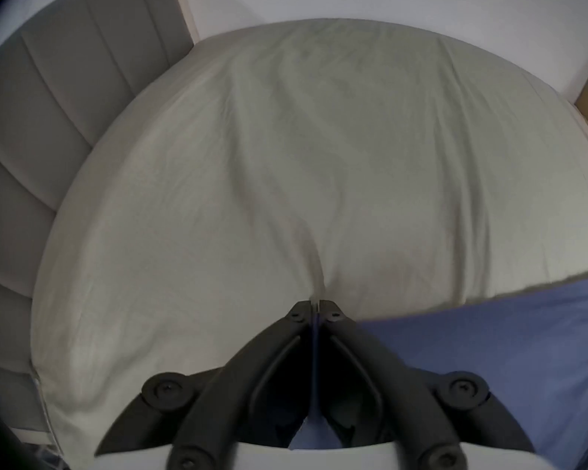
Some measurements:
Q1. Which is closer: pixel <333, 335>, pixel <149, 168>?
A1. pixel <333, 335>

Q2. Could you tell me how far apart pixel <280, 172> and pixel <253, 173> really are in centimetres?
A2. 2.0 cm

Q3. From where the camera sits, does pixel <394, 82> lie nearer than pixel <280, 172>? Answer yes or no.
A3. no

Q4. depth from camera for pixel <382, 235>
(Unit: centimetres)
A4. 11.7 cm

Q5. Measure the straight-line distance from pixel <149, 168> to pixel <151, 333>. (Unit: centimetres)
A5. 15.5 cm

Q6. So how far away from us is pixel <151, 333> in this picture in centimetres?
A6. 11.4 cm

